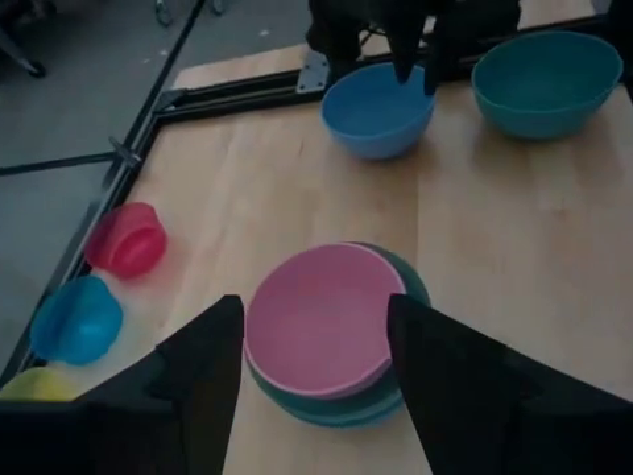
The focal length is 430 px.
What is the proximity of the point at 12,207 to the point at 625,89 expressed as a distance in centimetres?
255.3

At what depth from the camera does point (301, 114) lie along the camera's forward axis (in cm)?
71.5

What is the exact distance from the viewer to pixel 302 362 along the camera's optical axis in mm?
362

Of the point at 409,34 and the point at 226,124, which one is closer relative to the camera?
the point at 409,34

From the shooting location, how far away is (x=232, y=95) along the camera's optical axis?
2.567 ft

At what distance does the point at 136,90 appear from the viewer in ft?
8.26

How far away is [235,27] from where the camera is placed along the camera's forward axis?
2.65m

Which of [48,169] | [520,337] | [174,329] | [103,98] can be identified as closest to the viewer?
[520,337]

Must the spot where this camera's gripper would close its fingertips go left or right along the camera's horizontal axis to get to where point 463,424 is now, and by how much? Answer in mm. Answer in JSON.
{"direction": "right", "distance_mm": 24}

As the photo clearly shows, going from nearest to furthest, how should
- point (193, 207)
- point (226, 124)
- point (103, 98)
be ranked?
point (193, 207) < point (226, 124) < point (103, 98)

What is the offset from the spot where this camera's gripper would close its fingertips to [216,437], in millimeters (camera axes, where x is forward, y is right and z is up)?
(-33, -19, -17)

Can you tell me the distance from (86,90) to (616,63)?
2.99 meters

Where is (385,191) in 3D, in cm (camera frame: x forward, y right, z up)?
(56.8, 8.9, 5.9)

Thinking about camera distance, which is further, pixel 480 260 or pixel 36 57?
pixel 36 57

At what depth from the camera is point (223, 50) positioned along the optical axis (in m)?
2.51

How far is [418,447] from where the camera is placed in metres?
0.38

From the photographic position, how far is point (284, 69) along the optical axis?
79.1 cm

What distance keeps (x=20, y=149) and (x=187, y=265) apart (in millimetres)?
2584

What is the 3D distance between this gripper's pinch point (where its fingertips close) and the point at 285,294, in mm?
287

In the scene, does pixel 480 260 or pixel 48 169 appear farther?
pixel 48 169

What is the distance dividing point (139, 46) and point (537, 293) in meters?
3.15

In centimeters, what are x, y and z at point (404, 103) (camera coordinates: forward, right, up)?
(60.3, 12.0, 18.5)

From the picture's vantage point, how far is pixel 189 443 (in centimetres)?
6.1

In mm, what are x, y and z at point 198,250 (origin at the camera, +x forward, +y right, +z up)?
(594, -168, -18)

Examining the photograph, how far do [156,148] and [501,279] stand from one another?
0.62 meters

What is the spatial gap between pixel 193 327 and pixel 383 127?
1.891 ft

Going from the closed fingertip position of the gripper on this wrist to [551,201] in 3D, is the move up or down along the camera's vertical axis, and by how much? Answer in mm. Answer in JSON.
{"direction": "up", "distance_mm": 61}
